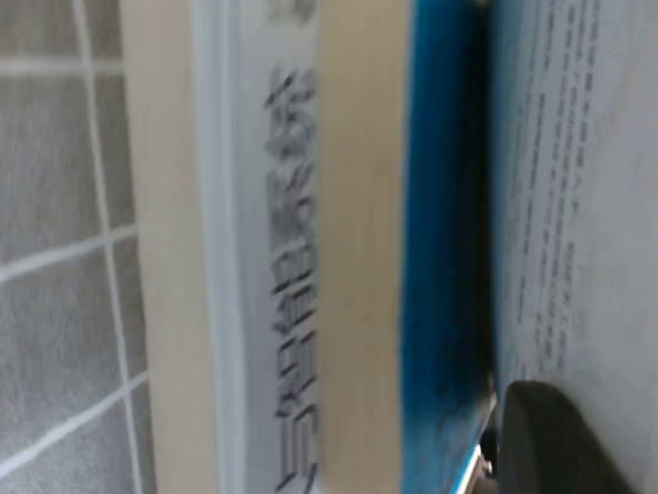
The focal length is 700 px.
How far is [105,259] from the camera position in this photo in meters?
0.179

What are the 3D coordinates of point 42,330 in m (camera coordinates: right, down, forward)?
(-0.066, 0.019, 0.161)

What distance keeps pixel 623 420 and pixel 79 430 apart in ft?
0.438

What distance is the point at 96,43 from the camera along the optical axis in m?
0.173

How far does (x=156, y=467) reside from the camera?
20.2 centimetres

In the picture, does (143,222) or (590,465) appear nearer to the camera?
(590,465)

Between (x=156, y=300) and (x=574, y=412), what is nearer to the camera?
(x=574, y=412)

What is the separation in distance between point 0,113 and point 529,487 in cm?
12.6

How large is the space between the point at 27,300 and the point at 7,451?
0.110 feet

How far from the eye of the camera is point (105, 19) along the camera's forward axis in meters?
0.176

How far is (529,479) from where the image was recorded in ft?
0.298

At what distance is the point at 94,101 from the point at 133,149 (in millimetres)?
17

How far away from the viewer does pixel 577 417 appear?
9.7cm

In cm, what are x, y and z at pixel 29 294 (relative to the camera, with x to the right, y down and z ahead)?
(-6.8, 1.1, 15.7)

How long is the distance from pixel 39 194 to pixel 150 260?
3.7 cm

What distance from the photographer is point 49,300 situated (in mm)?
162

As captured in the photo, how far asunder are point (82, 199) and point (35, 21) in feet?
0.137

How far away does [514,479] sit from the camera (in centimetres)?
10.3

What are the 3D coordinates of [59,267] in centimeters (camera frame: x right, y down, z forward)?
(-6.4, 0.5, 16.5)

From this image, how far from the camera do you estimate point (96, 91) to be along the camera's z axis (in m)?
0.174

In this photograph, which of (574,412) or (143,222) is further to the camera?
(143,222)
